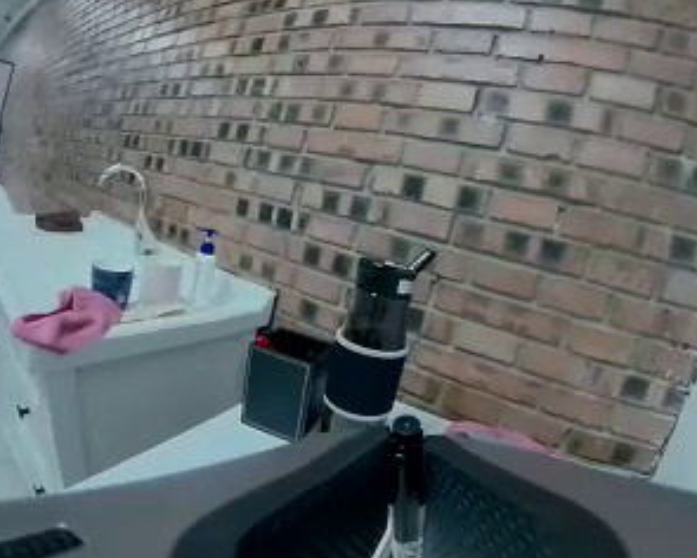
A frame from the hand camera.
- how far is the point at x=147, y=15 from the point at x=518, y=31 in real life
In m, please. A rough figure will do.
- I get 1.41 m.
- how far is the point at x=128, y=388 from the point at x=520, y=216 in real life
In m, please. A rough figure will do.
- I get 0.71 m.
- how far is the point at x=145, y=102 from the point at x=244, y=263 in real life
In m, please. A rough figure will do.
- I get 0.77 m.
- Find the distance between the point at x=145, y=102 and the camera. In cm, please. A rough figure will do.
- Its depth is about 113 cm.
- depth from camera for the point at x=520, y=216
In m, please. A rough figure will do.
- 0.54 m or so.
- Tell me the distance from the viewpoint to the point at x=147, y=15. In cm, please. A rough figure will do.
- Close to 116 cm.
